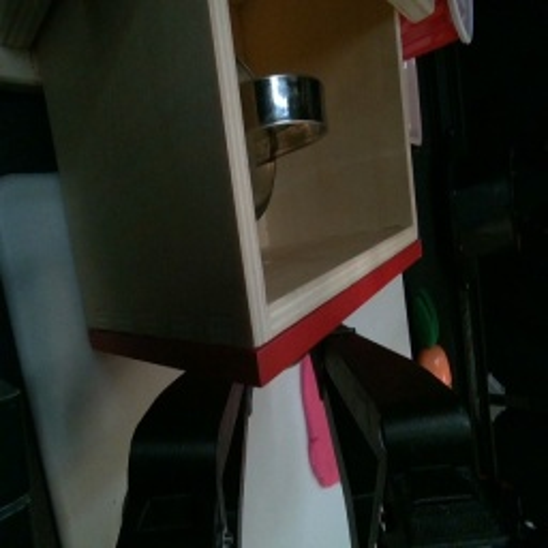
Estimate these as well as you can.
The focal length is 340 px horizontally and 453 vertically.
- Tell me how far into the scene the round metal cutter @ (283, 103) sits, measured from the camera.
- 11.2 centimeters
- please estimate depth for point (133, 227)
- 8.3 centimeters
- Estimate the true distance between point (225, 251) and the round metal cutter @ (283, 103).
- 6.4 centimeters
